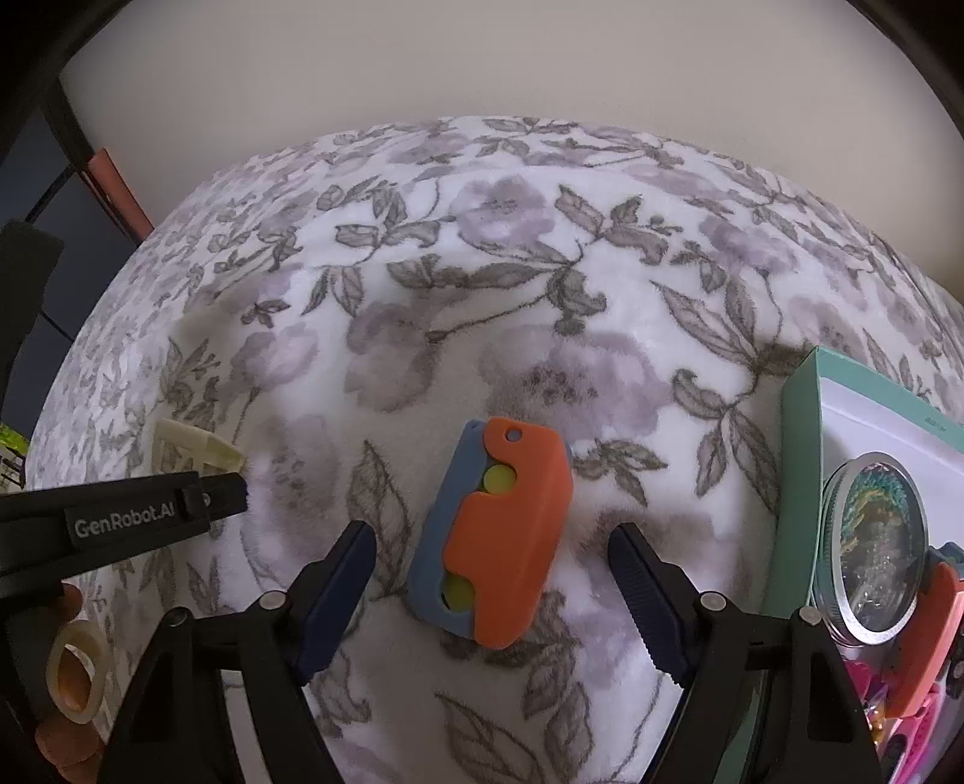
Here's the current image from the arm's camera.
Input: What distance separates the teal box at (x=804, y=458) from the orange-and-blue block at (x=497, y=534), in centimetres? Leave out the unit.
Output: 11.2
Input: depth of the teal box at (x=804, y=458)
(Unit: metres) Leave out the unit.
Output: 0.097
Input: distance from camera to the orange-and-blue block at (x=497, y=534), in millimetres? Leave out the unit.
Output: 105
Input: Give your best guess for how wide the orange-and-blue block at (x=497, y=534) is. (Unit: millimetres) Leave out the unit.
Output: 42
